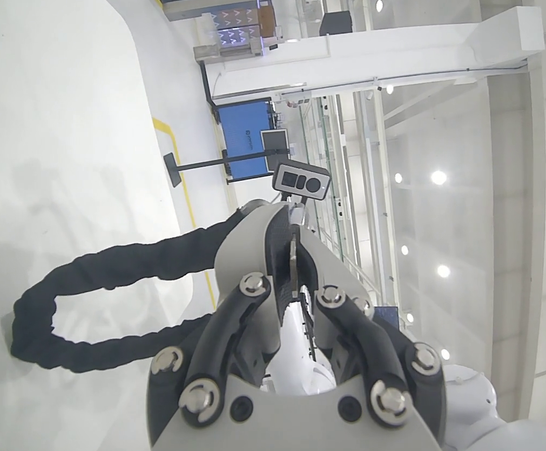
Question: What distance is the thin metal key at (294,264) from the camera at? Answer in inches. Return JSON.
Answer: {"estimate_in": 4.6}

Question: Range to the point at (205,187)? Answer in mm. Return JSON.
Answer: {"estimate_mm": 3682}

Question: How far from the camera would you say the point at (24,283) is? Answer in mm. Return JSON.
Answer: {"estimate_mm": 236}

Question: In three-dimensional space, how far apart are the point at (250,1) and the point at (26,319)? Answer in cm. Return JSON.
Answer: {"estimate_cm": 392.6}

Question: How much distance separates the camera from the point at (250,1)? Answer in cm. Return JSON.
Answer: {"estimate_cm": 300.2}

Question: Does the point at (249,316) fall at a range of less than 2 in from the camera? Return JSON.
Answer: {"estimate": false}

